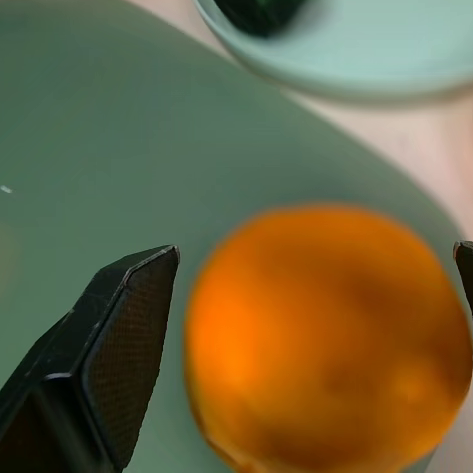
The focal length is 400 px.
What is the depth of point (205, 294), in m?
0.095
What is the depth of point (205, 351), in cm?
8.9
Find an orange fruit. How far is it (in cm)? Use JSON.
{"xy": [330, 348], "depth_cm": 8.5}
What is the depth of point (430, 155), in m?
0.180
